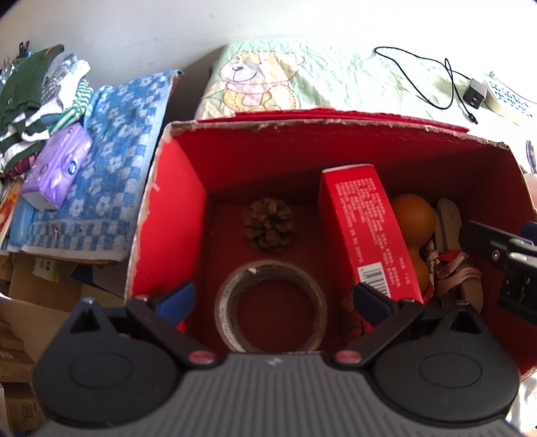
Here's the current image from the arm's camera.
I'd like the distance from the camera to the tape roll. Approx. 234 millimeters
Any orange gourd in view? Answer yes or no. Yes
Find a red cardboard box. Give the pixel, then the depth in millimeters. (x=168, y=215), 175 millimeters
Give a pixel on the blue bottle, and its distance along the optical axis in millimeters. There isn't a blue bottle in this view.
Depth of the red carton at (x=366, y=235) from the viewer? Approx. 170 millimeters
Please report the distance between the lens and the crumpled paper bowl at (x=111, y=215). The camera can't see the crumpled paper bowl from here.
